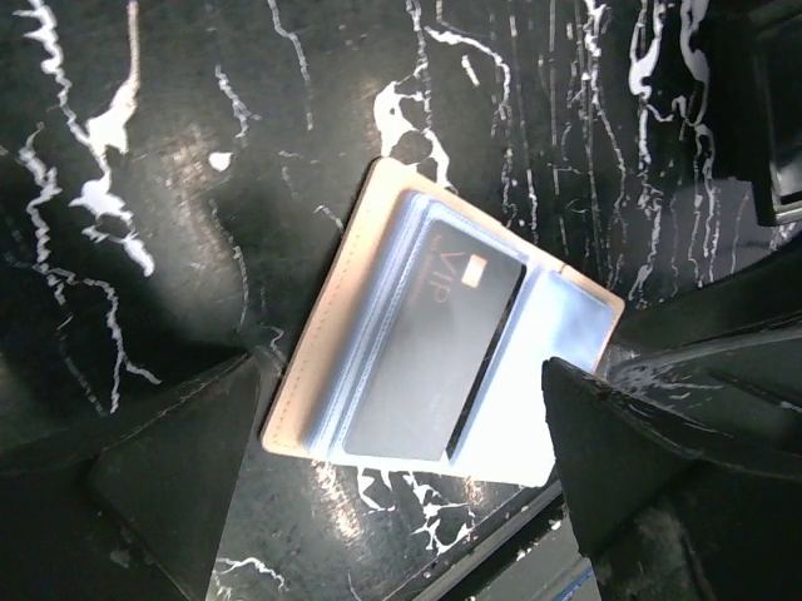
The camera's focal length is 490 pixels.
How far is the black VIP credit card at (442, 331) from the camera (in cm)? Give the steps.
True size ≈ 8.4 cm
Edges: (392, 456), (480, 241)
Apparent size = √((480 − 392)² + (456 − 241)²) = 232 px
Distance = focal length × true size ÷ apparent size = 490 × 8.4 ÷ 232 = 17.7 cm
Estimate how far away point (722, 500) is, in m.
0.065
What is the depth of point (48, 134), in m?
0.110
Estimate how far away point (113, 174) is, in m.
0.119
